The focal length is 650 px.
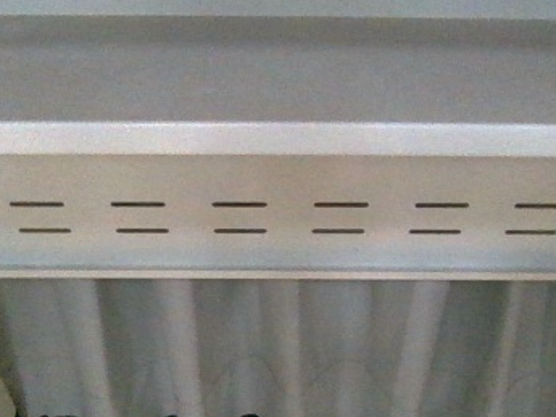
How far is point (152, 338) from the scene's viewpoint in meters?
0.736

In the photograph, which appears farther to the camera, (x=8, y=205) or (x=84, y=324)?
(x=84, y=324)

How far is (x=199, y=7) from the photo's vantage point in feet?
1.663

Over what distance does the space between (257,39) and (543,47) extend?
22.1cm

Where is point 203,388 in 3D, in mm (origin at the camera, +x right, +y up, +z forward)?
(-85, -207, 717)

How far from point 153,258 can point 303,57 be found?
223 mm

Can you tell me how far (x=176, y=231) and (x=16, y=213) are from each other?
0.444 ft

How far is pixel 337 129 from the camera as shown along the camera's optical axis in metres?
0.378

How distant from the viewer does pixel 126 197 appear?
0.536m

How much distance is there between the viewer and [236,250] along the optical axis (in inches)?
22.65

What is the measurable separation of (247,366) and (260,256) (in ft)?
0.725

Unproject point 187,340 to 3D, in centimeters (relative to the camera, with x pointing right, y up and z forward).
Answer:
(-9.6, -14.0, 67.0)

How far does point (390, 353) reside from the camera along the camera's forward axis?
725 mm

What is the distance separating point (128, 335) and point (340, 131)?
446mm

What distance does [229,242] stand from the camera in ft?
1.867

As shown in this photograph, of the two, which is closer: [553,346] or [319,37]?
[319,37]

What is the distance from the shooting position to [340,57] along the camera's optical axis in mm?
485

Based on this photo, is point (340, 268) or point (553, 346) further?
point (553, 346)

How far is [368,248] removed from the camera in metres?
0.573

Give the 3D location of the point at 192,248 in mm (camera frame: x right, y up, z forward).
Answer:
(-76, -37, 573)

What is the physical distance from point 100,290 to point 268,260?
207mm
